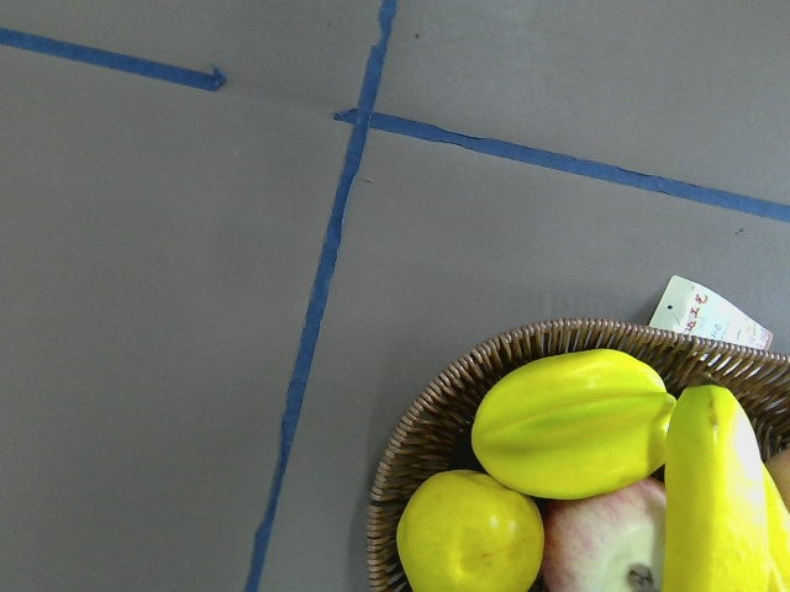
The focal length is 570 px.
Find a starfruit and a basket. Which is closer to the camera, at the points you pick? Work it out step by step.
Starfruit: pixel (572, 426), depth: about 27.1 cm
Basket: pixel (428, 440), depth: about 31.4 cm
Comparison: 27.1 < 31.4
Answer: starfruit
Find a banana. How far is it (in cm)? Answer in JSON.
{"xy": [717, 511], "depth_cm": 24.1}
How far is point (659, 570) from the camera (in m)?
0.261
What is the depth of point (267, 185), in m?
0.346
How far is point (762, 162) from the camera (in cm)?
35.4
